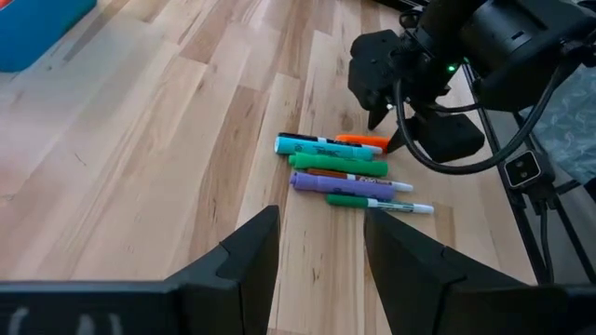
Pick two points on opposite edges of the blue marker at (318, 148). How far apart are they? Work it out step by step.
Actual size ≈ 12.2 cm
Edge pixels: (274, 144), (373, 155)
Size in the image = √((373 - 274)² + (155 - 144)²) = 100 px
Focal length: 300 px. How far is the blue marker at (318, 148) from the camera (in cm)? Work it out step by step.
Distance = focal length · actual size / size in the image = 300 · 12.2 / 100 = 36.6 cm
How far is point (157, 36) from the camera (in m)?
0.40
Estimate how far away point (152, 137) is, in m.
0.31
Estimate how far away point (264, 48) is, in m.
0.45
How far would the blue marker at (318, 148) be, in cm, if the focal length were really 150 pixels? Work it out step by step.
Distance = focal length · actual size / size in the image = 150 · 12.2 / 100 = 18.3 cm
